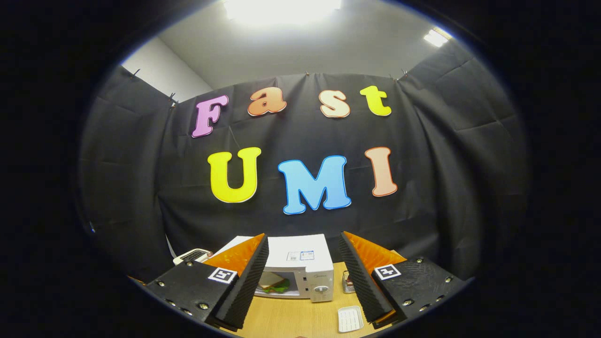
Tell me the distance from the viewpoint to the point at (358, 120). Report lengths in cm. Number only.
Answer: 79.1
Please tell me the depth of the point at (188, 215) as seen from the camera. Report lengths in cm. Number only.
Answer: 67.2
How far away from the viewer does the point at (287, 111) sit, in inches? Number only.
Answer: 30.8
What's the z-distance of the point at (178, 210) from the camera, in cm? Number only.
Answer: 66.0
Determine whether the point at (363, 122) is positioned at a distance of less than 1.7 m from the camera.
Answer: Yes
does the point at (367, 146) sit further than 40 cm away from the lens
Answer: Yes
